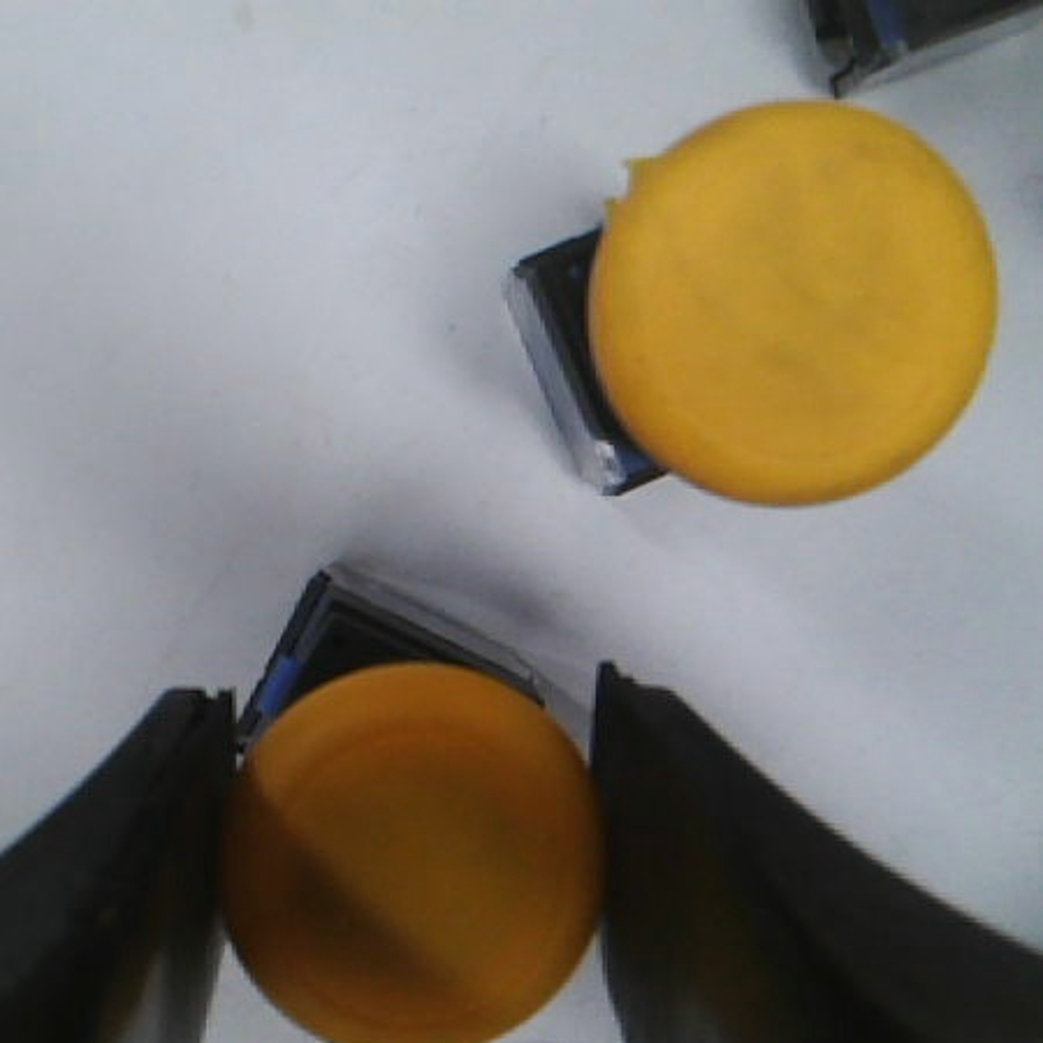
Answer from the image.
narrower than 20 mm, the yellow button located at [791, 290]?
No
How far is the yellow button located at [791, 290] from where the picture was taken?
About 107 mm
